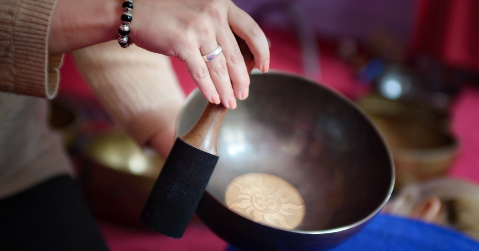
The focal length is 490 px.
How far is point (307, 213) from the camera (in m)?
0.513
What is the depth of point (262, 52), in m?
0.442
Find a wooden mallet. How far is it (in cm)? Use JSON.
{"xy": [187, 170], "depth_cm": 42.0}
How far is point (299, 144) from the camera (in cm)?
57.6
